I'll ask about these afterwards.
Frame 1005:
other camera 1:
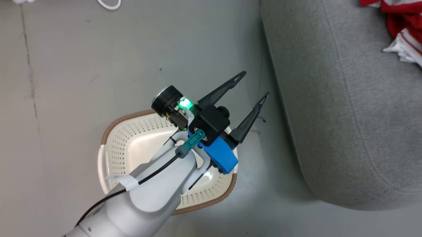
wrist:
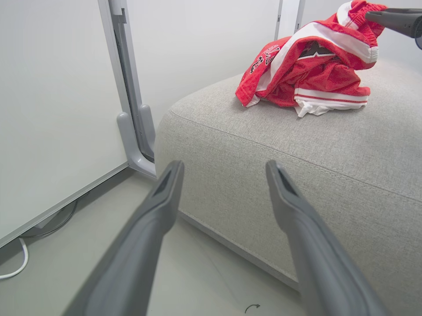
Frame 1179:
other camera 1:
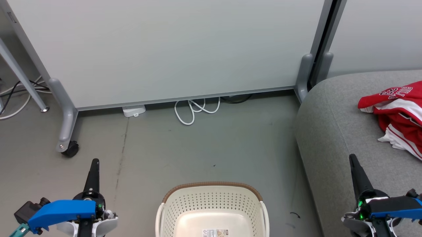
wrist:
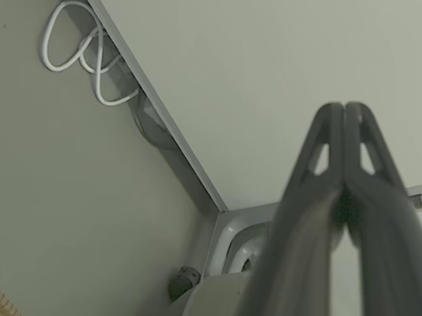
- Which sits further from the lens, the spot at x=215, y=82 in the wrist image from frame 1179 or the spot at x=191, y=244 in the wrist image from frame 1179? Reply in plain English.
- The spot at x=191, y=244 in the wrist image from frame 1179, by depth.
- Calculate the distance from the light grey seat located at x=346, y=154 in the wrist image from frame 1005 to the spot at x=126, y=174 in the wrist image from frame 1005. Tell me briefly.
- Estimated: 72.3 centimeters.
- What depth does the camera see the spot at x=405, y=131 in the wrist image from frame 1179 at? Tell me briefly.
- Roughly 78.5 centimeters.
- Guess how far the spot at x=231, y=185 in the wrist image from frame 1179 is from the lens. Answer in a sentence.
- Its depth is about 99.7 centimeters.
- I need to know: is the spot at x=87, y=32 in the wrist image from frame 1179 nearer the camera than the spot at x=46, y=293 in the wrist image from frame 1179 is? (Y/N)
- N
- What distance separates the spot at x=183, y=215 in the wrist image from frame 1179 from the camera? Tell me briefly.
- About 104.5 centimeters.
